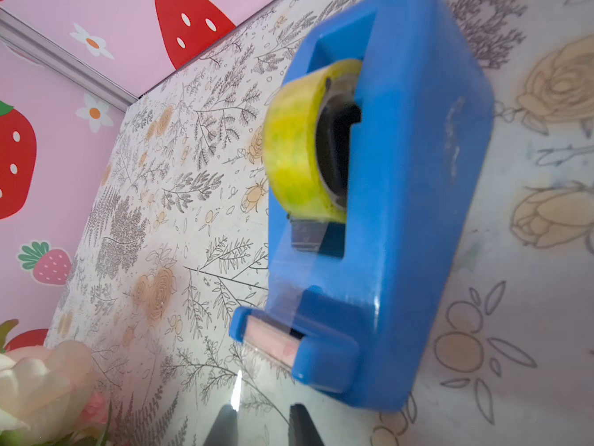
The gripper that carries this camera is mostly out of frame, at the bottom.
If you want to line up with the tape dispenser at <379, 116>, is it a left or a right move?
right
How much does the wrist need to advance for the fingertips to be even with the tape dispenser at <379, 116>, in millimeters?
21 millimeters
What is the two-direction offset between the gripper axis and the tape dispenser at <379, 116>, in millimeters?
29 millimeters to the right / 83 millimeters up
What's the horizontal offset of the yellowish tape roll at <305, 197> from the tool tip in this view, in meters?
0.011 meters to the right
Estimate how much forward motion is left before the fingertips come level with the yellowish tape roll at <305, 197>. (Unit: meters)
0.021 meters
